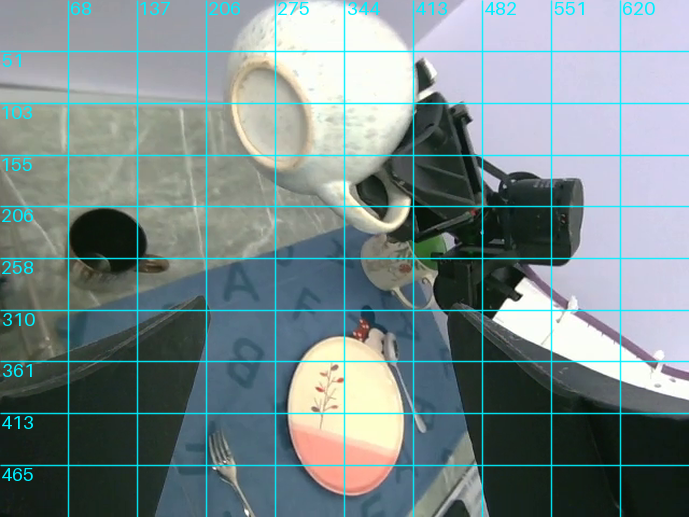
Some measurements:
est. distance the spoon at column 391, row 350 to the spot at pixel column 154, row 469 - 597 millimetres
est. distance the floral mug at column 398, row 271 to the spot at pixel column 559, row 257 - 356 millimetres
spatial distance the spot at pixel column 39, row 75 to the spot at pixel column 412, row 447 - 699 millimetres
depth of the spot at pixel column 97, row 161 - 498 millimetres
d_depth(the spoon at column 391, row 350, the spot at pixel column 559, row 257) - 340 millimetres
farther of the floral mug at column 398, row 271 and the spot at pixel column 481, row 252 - The floral mug at column 398, row 271
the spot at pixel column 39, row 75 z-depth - 472 millimetres
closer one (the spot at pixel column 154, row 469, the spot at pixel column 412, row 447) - The spot at pixel column 154, row 469
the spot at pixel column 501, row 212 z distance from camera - 361 millimetres
